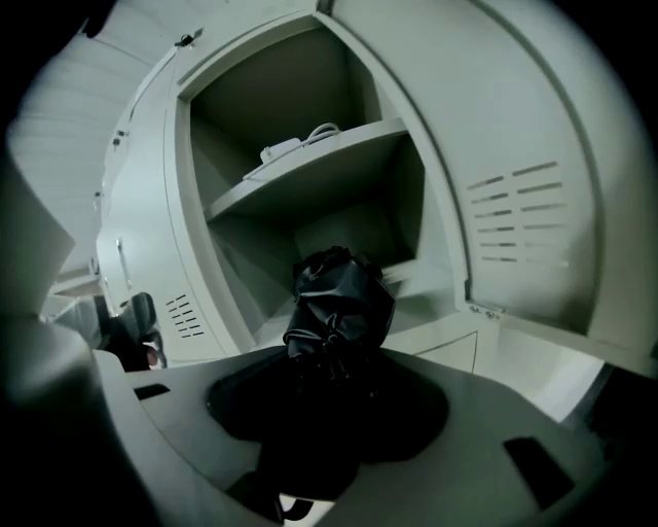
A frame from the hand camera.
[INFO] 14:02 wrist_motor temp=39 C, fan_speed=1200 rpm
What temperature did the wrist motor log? The wrist motor logged a temperature of 39 C.
Which one is deeper in the image, pixel (390, 165) or pixel (350, 238)? Tell me briefly. It's pixel (350, 238).
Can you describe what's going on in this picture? A wide, distorted view looks into an open pale metal cabinet with vented doors. A pale object and a cable rest on an upper level inside, while a dark, wrinkled, shiny item sits in the foreground. The edges of the picture fall away into black.
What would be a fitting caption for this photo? Peering into an open metal cabinet
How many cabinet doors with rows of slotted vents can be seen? Two doors
